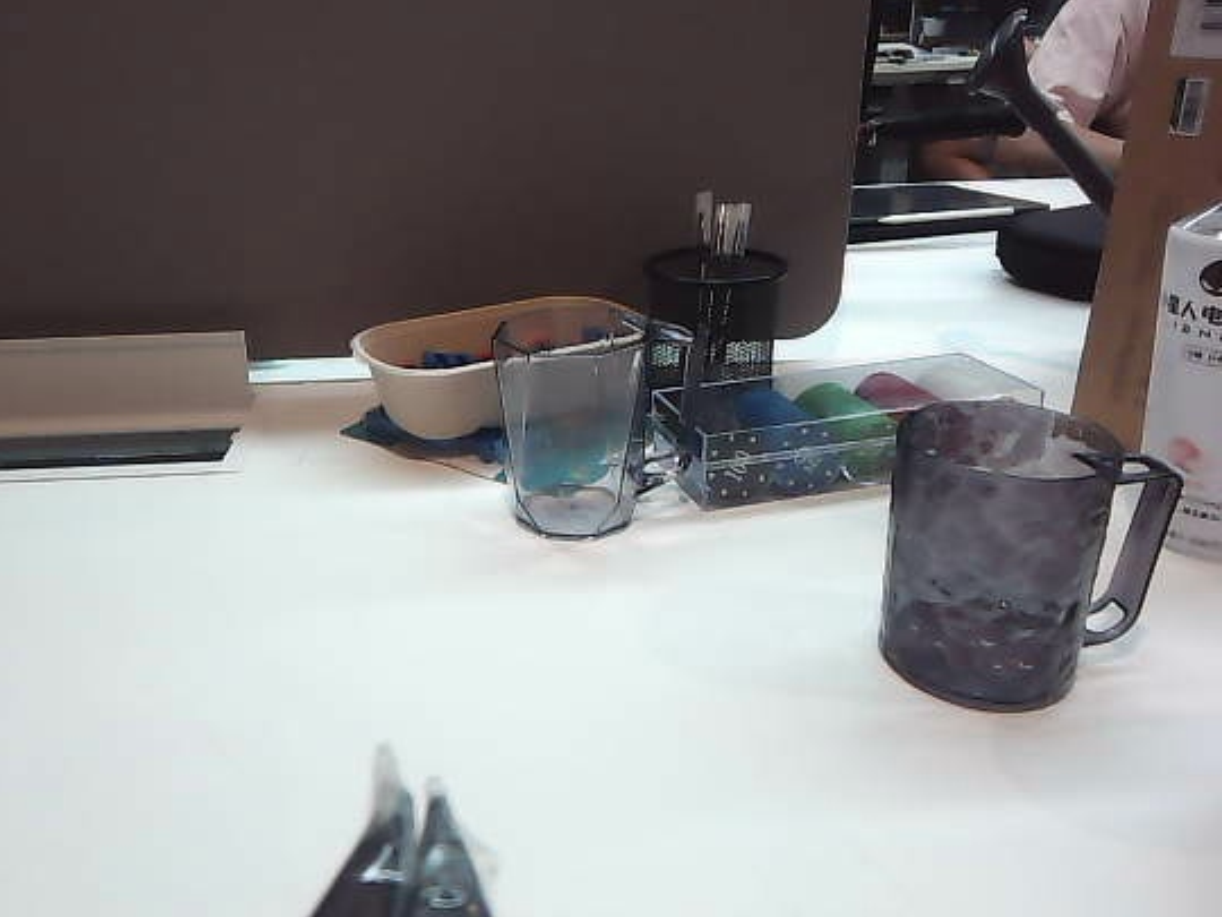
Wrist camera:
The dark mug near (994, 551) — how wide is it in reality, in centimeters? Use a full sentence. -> The estimated width of the dark mug near (994, 551) is 10.9 centimeters.
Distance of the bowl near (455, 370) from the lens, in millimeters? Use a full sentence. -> The bowl near (455, 370) is at a depth of 583 millimeters.
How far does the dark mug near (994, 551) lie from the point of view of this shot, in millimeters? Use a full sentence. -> The z-distance from the camera to the dark mug near (994, 551) is 369 millimeters.
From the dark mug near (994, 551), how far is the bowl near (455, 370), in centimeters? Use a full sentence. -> Going straight from the dark mug near (994, 551) to the bowl near (455, 370) covers 30.4 centimeters.
